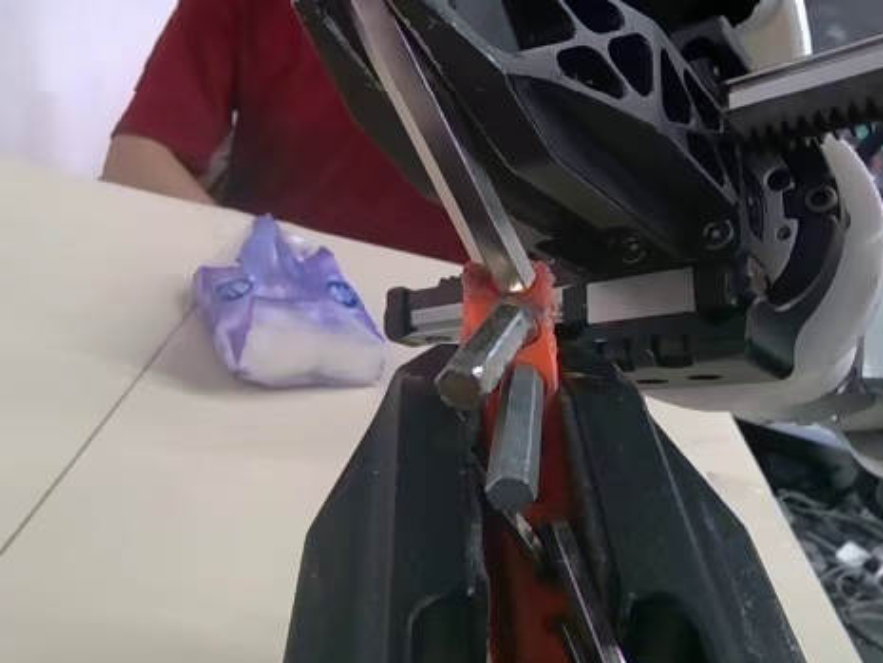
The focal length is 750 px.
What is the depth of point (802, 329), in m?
0.128
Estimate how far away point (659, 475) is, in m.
0.068
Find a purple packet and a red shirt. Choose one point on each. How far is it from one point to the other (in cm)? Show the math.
Purple packet: at (287, 323), depth: about 42.5 cm
Red shirt: at (232, 52), depth: about 84.0 cm
Difference across the image: about 32.8 cm
Depth difference = 84.0 - 42.5 = 41.5 cm
Straight-line distance = sqrt(difference across the image^2 + depth difference^2) = sqrt(32.8^2 + 41.5^2) = 52.9 cm
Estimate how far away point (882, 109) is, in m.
0.109
